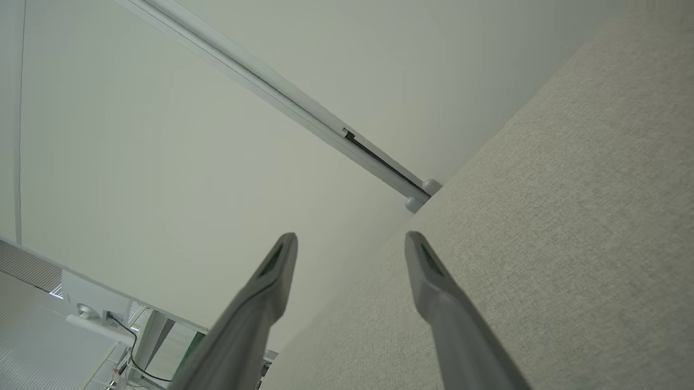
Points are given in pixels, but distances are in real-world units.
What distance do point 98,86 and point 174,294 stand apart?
0.730 metres

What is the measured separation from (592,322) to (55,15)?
101.1cm

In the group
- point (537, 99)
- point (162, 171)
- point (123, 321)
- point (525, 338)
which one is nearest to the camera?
point (525, 338)

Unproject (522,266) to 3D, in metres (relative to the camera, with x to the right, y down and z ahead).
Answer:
(0.136, 0.039, 0.206)

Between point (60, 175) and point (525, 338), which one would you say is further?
point (60, 175)

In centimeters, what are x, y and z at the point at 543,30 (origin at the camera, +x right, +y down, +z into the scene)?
(39.9, -38.1, 52.8)

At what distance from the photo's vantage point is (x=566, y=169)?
222mm

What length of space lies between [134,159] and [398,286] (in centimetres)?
79.4

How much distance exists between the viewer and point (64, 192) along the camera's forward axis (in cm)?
79.2

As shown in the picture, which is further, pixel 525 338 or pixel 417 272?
pixel 525 338

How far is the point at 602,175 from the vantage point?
0.193m

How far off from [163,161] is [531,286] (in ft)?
2.799

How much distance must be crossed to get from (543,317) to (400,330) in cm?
14.3

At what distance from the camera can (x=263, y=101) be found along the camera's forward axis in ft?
2.081

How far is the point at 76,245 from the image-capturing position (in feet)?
2.969

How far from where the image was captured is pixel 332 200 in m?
0.770

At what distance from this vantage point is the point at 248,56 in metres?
0.585

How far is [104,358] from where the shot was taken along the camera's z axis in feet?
7.902

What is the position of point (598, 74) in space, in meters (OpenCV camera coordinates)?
(0.244, -0.139, 0.249)

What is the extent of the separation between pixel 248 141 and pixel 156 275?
26.09 inches

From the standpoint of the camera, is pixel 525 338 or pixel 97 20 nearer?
pixel 525 338

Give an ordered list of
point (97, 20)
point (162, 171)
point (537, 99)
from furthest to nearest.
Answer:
point (162, 171)
point (97, 20)
point (537, 99)

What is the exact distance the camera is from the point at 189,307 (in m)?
1.053
